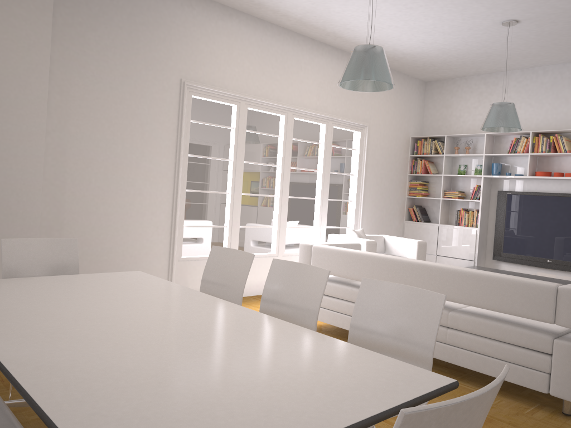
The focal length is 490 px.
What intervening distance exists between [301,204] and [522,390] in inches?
152

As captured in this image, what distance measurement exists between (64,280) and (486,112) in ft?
23.1

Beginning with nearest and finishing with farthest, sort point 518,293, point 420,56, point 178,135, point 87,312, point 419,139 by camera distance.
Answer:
point 87,312, point 518,293, point 178,135, point 420,56, point 419,139

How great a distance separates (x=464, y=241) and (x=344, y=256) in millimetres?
3897

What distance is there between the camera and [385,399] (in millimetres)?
1517

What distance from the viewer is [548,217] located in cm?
707

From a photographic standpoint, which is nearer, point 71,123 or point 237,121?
point 71,123

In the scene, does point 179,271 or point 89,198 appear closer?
point 89,198

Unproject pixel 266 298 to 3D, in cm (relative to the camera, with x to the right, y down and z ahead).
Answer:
(-11, 58, 301)

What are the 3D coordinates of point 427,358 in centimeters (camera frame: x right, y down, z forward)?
(63, 68, 219)

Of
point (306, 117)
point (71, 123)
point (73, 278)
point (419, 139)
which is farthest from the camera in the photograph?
point (419, 139)

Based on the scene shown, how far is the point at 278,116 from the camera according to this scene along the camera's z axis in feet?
21.5

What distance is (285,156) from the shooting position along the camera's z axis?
660 centimetres

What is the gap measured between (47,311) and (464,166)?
718 centimetres

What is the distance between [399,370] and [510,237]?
21.0 feet

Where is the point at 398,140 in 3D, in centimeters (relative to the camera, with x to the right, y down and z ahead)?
(191, -107, 834)

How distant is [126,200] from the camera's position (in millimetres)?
5122

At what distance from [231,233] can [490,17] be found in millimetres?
3923

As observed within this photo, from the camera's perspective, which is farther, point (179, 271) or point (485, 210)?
point (485, 210)

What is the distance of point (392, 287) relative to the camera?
2.46m

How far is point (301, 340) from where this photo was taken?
2.07m

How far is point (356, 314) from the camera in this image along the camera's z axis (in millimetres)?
2513

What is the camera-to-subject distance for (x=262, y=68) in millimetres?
6240
